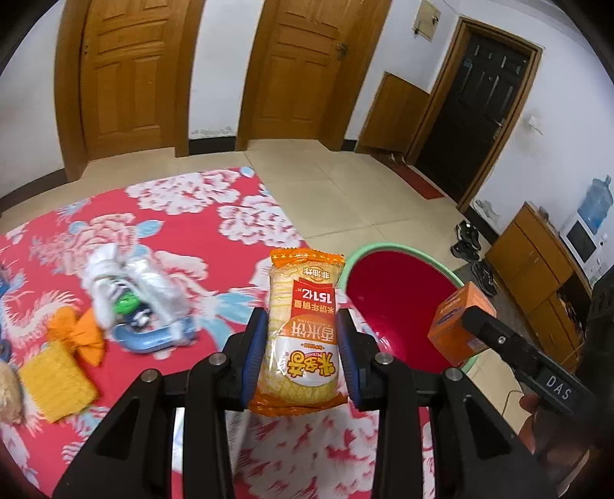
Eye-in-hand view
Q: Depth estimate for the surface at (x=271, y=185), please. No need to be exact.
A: 138 cm
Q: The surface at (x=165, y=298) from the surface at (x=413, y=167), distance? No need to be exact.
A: 282 cm
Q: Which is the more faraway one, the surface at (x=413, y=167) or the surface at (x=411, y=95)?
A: The surface at (x=413, y=167)
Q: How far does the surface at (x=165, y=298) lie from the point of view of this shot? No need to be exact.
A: 17 cm
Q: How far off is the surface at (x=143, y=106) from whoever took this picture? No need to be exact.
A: 113 cm
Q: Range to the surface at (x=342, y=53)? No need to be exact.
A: 146 cm
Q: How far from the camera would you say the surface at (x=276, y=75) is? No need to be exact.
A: 144 cm
